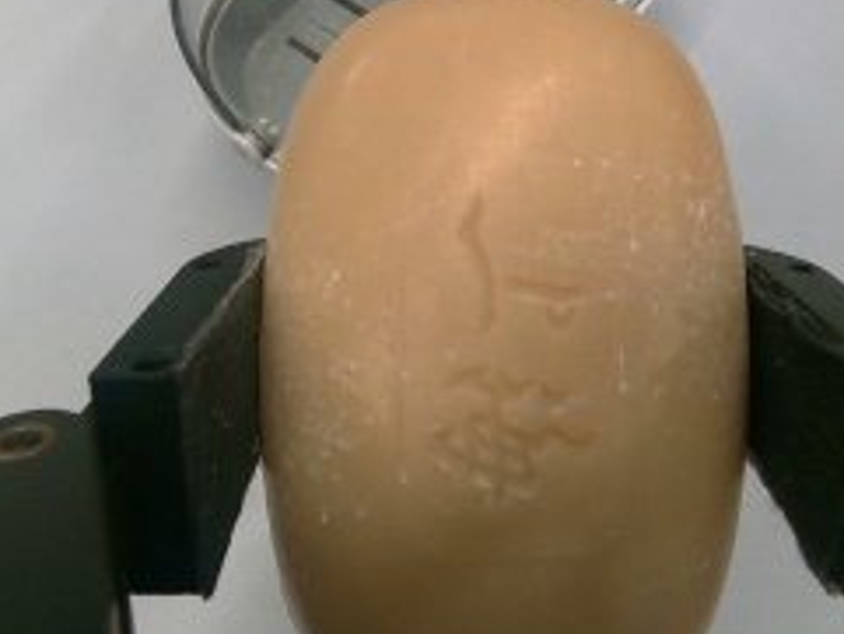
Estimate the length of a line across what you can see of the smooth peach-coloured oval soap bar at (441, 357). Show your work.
Real size ≈ 5.6 cm
Edges: (264, 357), (744, 357)
Size in pixels = 744 - 264 = 480 px
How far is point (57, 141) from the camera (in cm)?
21.7
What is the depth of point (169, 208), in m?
0.21
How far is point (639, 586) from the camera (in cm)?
8.1
